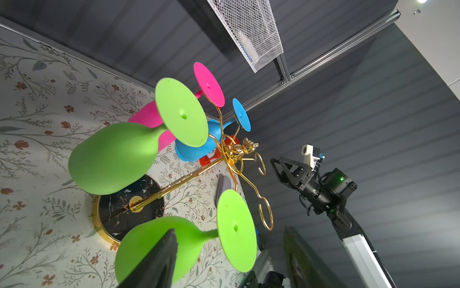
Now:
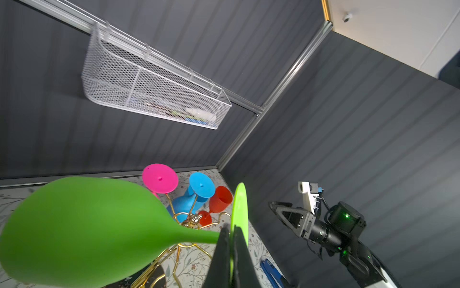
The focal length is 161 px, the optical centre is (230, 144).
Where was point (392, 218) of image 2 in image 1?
[370, 214]
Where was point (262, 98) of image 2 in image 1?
[296, 66]
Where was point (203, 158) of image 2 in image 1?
hidden
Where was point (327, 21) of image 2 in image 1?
[396, 10]
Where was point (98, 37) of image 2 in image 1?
out of view
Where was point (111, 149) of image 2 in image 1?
[132, 43]
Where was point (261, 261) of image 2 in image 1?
hidden
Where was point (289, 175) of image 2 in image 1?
[292, 152]
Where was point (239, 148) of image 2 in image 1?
[249, 110]
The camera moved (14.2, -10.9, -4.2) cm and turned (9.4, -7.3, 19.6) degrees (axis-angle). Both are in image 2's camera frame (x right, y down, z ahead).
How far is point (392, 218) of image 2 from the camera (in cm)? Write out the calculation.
Same point in image 1: (370, 214)
Lens distortion: small, but non-square pixels can throw off triangulation
Estimated depth: about 60.3 cm
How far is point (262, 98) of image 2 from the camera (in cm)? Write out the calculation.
Same point in image 1: (296, 66)
Lens distortion: small, but non-square pixels can throw off triangulation
Estimated depth: about 89.7 cm
